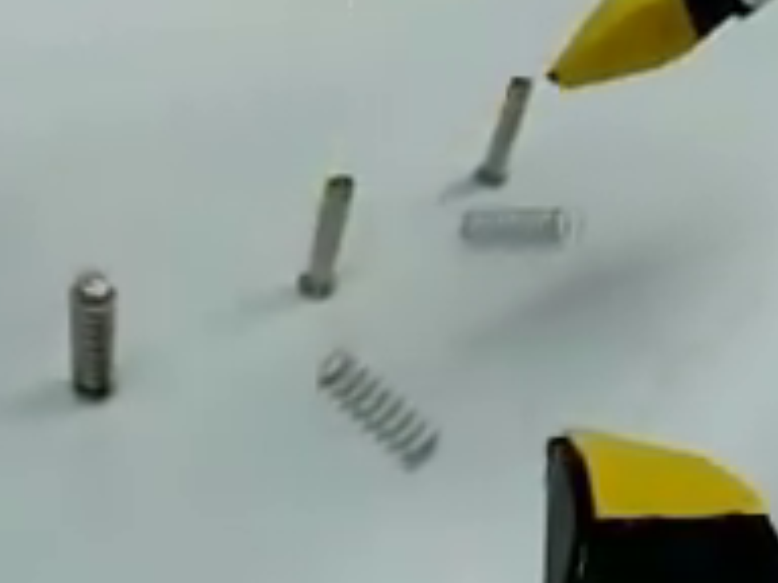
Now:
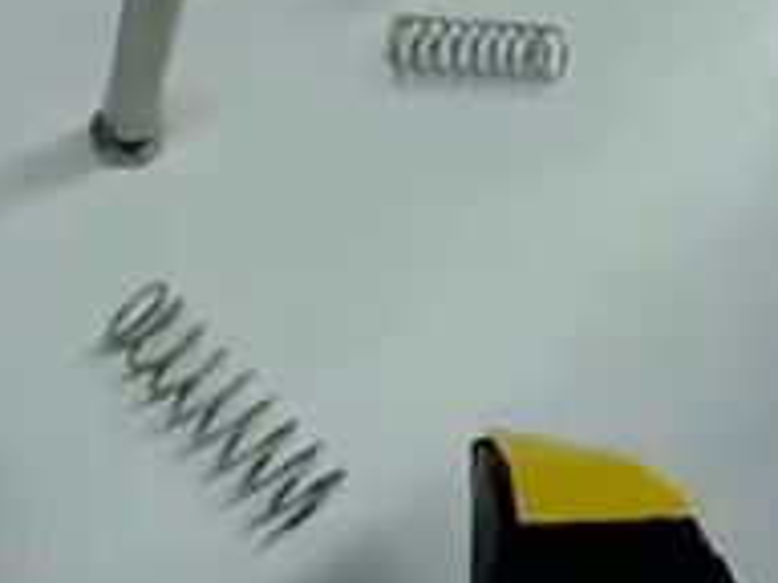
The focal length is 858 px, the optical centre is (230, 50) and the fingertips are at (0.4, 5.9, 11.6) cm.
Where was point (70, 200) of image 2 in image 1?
[289, 317]
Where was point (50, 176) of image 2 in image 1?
[274, 306]
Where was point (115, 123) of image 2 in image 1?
[312, 278]
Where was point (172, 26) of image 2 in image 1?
[343, 226]
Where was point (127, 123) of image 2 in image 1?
[317, 277]
